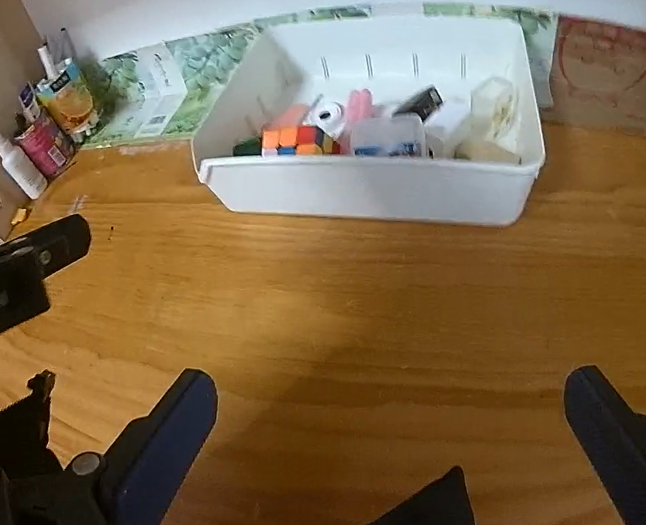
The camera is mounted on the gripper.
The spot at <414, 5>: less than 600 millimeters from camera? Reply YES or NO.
YES
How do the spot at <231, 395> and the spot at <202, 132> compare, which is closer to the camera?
the spot at <231, 395>
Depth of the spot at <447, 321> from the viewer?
314 millimeters
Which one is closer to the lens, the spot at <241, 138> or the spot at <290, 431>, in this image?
the spot at <290, 431>
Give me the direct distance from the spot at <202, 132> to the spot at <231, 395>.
244 millimeters
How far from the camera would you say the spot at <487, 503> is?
235 millimeters
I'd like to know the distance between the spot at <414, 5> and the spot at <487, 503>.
488 millimeters
